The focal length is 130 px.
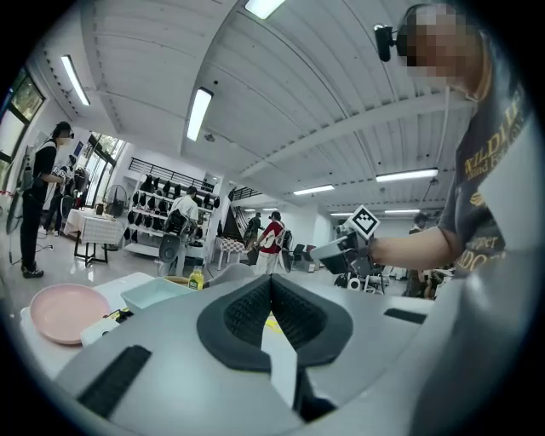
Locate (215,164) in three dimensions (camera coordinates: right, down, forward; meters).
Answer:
(-1.719, -1.551, 3.537)

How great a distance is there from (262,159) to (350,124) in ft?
6.856

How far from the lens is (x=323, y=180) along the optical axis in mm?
3529

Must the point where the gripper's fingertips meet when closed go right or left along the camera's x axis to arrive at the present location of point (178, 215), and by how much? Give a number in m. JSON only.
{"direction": "left", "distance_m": 1.520}

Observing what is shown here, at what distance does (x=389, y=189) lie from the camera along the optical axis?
2952 millimetres

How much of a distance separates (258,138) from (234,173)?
1817 mm

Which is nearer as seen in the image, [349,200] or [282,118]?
[282,118]

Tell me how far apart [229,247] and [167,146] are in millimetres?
3263

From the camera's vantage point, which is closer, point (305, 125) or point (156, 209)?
point (305, 125)

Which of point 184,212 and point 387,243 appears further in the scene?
point 184,212

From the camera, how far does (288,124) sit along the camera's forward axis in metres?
1.889

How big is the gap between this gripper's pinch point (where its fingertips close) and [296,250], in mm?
5263

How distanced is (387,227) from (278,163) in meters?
5.543

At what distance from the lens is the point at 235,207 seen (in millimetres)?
6664

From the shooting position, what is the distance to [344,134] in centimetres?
159.8

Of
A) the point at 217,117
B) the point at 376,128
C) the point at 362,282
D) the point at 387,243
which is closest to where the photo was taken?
the point at 387,243

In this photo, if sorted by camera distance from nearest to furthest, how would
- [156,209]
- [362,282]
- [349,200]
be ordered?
[156,209], [362,282], [349,200]

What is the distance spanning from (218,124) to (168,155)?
195.9 cm

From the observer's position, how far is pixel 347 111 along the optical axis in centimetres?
136.1

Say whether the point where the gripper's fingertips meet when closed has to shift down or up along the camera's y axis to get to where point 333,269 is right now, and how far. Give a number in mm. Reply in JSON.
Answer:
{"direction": "down", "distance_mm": 83}

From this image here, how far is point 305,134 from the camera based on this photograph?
2.040 meters

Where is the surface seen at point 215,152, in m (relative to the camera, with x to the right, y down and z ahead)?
(-1.492, -1.659, 3.003)

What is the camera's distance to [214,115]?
1.805m

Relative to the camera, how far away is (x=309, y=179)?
361.6cm

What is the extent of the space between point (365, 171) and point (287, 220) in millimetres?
3745

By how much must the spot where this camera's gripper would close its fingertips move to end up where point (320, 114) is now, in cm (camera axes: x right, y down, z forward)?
(71.5, -157.1, 144.4)

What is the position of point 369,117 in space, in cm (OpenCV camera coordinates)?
(133.3, -136.4, 124.6)
